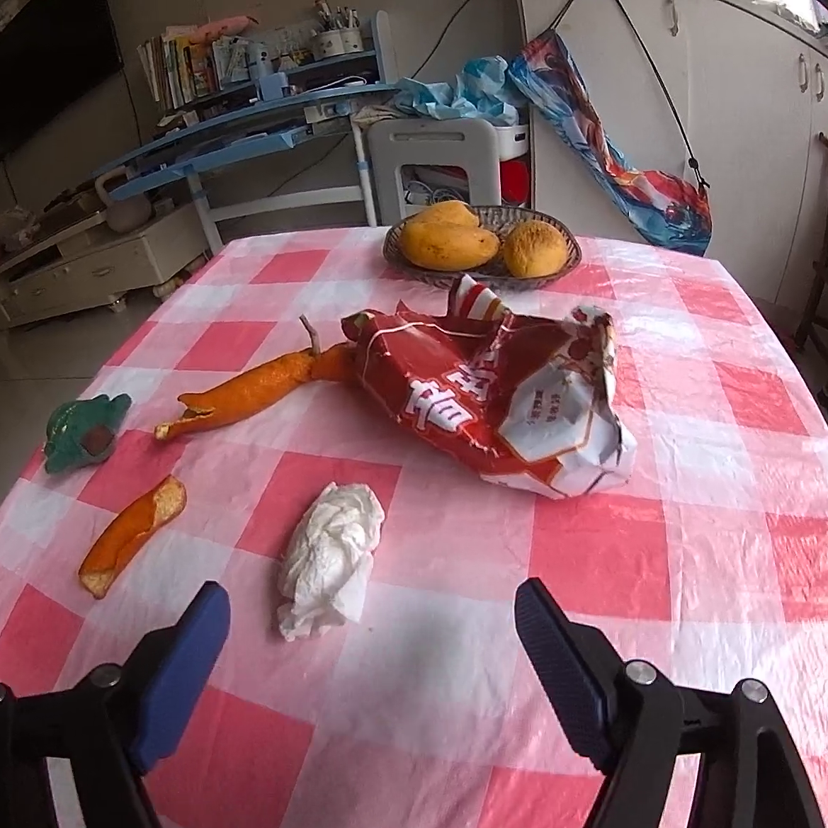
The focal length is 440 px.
[request] Reading the objects left to right like words in a sentence, does the short orange peel at (134, 535) come before or after the crumpled white tissue at (332, 559)?
[reply] Before.
[request] Reading the picture like a line of English text, which of the white stool at (387, 167) or the green wrapper at (84, 432) would you reach last?
[reply] The white stool.
[request] Looking from the camera, where would a wedge on the white stool at (387, 167) stop it from drifting sideways into the short orange peel at (134, 535), right or left?
[reply] Left.
[request] Going from the bottom of the image toward the top, which do you get to later: the white stool at (387, 167) or the short orange peel at (134, 535)?
[reply] The white stool.
[request] Someone facing the camera is told to glance toward the long orange peel at (258, 397). With 12 o'clock straight ahead, should they glance nearer 9 o'clock or 3 o'clock?
[reply] 3 o'clock.
